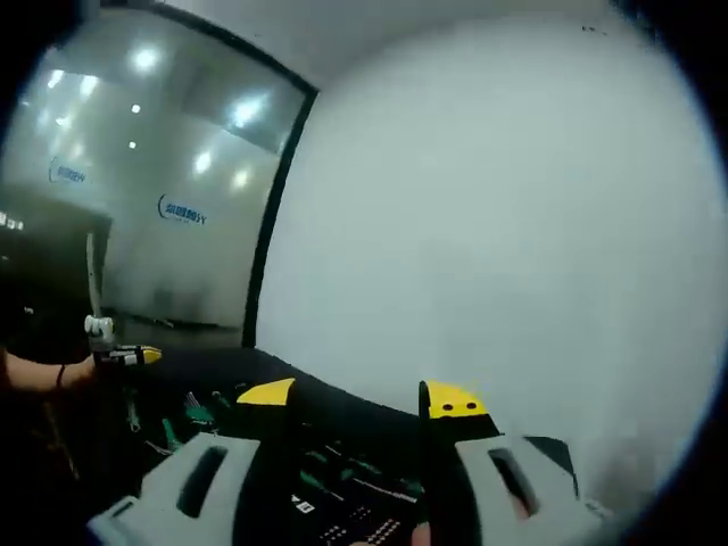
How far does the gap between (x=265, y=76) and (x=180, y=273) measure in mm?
1189

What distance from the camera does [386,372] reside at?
2.066 feet

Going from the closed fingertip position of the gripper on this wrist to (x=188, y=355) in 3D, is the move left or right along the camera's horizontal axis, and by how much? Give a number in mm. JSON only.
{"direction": "left", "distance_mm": 577}

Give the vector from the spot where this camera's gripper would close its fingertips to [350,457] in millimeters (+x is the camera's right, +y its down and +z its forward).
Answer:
(-26, 233, 167)

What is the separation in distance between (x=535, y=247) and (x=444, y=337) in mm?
309

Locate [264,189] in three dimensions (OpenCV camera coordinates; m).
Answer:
(-0.494, -0.431, 1.120)

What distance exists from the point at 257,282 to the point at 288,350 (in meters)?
0.391

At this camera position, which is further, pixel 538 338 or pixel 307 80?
pixel 307 80

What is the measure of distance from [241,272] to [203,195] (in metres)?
0.414

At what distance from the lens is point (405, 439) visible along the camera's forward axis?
377 millimetres

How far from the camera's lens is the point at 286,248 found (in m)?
1.025

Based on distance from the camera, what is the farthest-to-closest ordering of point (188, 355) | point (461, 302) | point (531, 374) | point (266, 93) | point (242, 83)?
point (266, 93), point (242, 83), point (188, 355), point (461, 302), point (531, 374)

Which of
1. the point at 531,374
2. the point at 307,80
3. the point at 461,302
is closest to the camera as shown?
the point at 531,374

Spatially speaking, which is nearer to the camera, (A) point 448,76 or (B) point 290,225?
(A) point 448,76

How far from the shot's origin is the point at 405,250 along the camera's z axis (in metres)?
0.661

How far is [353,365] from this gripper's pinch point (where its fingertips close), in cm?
61.8

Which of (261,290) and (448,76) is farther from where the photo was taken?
(261,290)

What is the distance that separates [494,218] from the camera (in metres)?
0.515

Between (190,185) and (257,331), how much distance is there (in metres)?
0.751

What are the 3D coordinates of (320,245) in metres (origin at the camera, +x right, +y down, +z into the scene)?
(-0.150, -0.104, 0.885)

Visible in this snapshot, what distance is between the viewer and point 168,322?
0.762 m

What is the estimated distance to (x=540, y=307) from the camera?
16.38 inches

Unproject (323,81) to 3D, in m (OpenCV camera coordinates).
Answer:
(-0.242, -1.260, 1.201)

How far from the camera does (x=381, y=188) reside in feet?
2.473

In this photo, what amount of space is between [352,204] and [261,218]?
1.835 feet

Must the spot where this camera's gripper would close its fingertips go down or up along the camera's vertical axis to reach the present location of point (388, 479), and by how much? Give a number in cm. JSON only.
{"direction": "down", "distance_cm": 22.9}

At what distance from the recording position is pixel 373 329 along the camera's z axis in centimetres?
68.0
